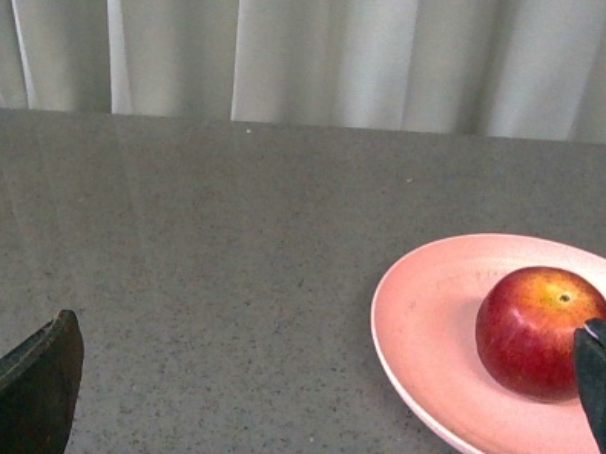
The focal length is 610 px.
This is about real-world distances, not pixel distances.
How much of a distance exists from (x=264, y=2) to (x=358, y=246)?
0.298 metres

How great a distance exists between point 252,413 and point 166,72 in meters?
0.476

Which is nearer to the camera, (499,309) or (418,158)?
(499,309)

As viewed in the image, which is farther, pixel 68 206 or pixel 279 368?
pixel 68 206

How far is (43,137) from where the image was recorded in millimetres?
706

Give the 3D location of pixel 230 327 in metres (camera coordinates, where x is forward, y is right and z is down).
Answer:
(0.444, -0.053, 0.073)

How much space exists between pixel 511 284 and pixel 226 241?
0.247 m

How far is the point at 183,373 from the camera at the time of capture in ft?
1.330

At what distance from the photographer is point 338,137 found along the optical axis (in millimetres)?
725

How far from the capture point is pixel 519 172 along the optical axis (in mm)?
660

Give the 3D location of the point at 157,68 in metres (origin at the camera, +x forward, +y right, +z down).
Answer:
(0.719, -0.175, -0.190)

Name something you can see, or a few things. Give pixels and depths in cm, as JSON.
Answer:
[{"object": "apple", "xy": [536, 325], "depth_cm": 36.3}, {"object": "plate", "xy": [451, 355], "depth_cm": 42.4}]

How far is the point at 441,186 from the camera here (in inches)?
24.76

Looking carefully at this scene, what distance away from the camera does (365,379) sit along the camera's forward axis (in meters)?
0.408

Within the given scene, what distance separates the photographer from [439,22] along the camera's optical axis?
2.179ft

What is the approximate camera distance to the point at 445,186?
629 mm

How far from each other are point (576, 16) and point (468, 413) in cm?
46.0

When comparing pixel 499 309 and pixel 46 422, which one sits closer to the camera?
pixel 46 422
